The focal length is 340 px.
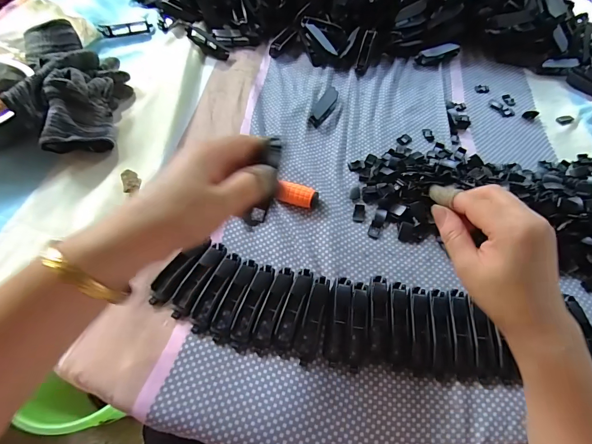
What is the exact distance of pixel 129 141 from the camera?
42.9cm

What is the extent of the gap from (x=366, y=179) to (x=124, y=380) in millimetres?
306

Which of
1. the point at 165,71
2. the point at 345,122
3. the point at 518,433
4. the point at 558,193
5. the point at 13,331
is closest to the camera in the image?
the point at 13,331

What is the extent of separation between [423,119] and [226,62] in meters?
0.308

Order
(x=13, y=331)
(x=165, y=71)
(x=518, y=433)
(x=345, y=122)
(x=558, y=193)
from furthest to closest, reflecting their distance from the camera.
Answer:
1. (x=165, y=71)
2. (x=345, y=122)
3. (x=558, y=193)
4. (x=518, y=433)
5. (x=13, y=331)

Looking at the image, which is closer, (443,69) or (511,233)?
(511,233)

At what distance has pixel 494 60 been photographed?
1.736ft

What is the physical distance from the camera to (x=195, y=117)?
452 mm

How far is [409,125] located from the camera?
17.52 inches

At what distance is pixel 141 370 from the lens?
28.9cm

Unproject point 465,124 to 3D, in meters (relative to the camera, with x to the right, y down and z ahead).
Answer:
(0.236, -0.135, 0.447)

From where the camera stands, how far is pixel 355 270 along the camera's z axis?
332 millimetres

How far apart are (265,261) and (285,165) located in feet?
0.399

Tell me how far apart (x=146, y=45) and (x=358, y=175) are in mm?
392

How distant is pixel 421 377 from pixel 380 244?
5.11 inches

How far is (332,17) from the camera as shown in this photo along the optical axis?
0.537 m

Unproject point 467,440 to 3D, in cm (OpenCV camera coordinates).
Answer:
(13.4, 17.0, 25.1)

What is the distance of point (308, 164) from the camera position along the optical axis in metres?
0.405

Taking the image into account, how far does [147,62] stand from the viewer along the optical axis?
1.666ft

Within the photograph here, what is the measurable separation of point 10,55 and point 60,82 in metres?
0.150

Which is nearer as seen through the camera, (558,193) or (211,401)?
(211,401)

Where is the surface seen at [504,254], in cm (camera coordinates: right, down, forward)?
(14.0, 2.2, 21.4)

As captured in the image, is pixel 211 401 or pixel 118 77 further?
pixel 118 77
